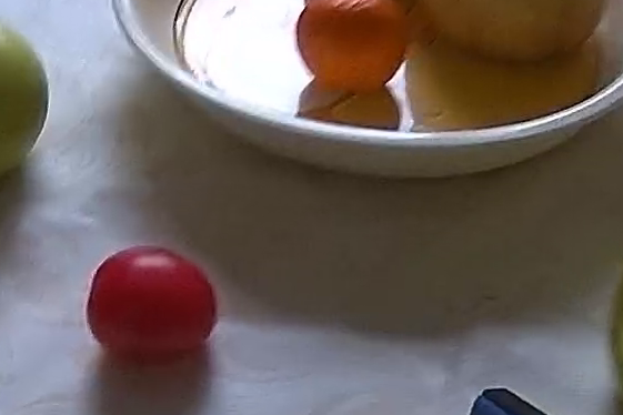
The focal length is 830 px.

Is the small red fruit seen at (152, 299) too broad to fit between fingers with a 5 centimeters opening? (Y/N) N
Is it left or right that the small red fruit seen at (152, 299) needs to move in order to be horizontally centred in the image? right
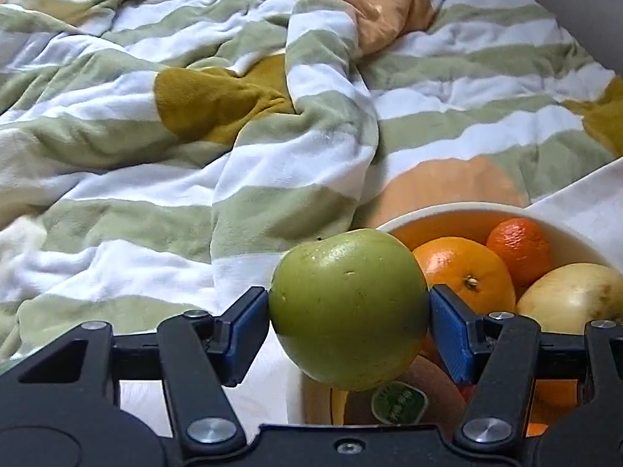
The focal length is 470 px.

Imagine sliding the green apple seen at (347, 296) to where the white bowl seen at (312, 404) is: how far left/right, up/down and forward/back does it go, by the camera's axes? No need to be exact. 1 centimeter left, then 6 centimeters down, then 4 centimeters forward
